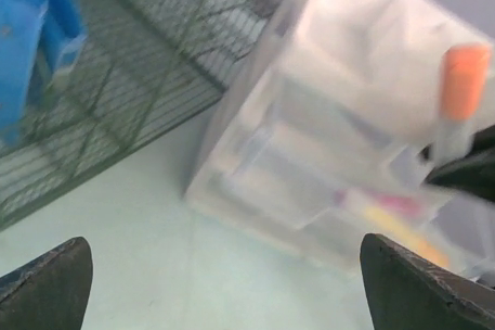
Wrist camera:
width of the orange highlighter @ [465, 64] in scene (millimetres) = 23
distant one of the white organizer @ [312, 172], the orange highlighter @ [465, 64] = white organizer
